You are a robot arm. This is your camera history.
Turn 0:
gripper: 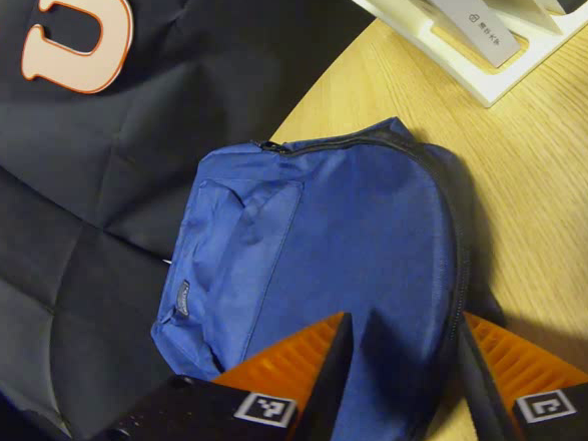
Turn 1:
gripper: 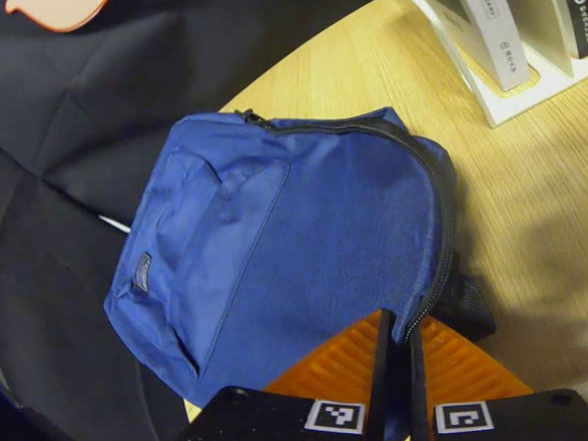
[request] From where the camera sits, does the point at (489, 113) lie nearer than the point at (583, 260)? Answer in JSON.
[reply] {"estimate": false}
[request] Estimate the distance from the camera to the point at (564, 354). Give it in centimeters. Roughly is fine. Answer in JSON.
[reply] {"estimate_cm": 12}
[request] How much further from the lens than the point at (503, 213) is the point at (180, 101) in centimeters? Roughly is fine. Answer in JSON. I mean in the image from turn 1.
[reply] {"estimate_cm": 46}
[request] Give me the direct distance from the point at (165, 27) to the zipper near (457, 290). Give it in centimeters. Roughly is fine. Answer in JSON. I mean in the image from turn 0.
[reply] {"estimate_cm": 64}
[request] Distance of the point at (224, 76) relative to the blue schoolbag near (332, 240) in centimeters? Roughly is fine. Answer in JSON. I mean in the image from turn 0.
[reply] {"estimate_cm": 54}
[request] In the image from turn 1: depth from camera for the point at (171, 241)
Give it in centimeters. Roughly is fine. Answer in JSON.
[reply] {"estimate_cm": 30}
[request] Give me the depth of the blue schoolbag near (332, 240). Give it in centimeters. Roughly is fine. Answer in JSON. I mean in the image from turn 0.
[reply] {"estimate_cm": 21}
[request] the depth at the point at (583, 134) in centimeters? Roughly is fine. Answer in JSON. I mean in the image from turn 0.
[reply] {"estimate_cm": 12}
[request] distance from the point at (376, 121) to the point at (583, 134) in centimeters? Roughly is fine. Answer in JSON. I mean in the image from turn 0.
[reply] {"estimate_cm": 24}
